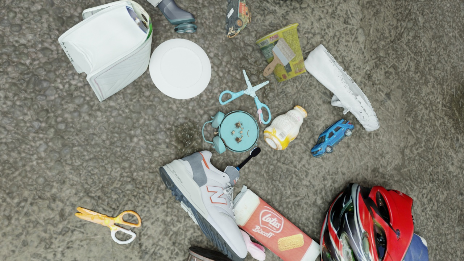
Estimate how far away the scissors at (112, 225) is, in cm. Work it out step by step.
Edge pixels: (75, 215), (141, 219)
Real size across the view: about 12.8 cm
Apparent size = sqrt((141 - 75)^2 + (219 - 215)^2) = 66 px
Focal length: about 330 px
Distance = focal length * real size / apparent size = 330 * 12.8 / 66 = 64.0 cm
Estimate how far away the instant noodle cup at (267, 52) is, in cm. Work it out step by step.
Edge pixels: (275, 30), (295, 76)
Real size across the view: about 11.3 cm
Apparent size = sqrt((295 - 275)^2 + (76 - 30)^2) = 50 px
Distance = focal length * real size / apparent size = 330 * 11.3 / 50 = 74.6 cm
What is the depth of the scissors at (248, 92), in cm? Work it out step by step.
Edge pixels: (219, 94), (271, 119)
Real size across the view: about 13.0 cm
Apparent size = sqrt((271 - 219)^2 + (119 - 94)^2) = 58 px
Distance = focal length * real size / apparent size = 330 * 13.0 / 58 = 74.0 cm
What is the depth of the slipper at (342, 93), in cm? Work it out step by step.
Edge pixels: (309, 53), (374, 130)
Real size across the view: about 24.0 cm
Apparent size = sqrt((374 - 309)^2 + (130 - 53)^2) = 101 px
Distance = focal length * real size / apparent size = 330 * 24.0 / 101 = 78.4 cm
